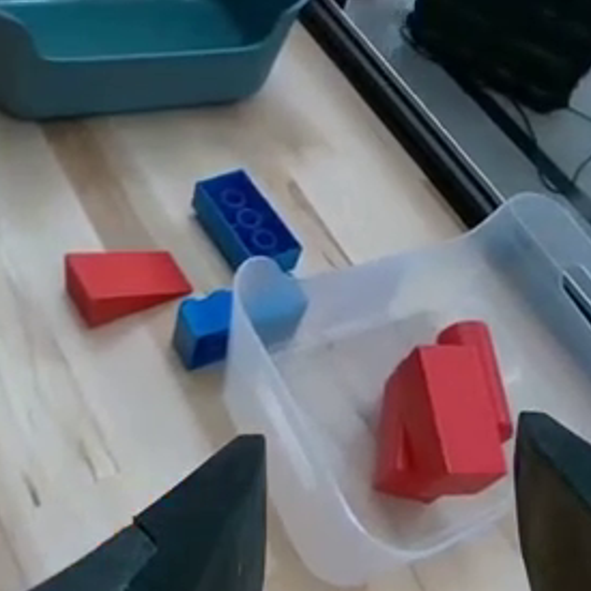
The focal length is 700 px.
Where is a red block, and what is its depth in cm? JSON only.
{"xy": [121, 282], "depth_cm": 34.8}
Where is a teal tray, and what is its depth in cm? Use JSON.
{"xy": [102, 33], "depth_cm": 47.2}
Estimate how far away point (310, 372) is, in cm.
36.7
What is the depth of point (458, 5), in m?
1.99
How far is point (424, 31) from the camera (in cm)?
209.3
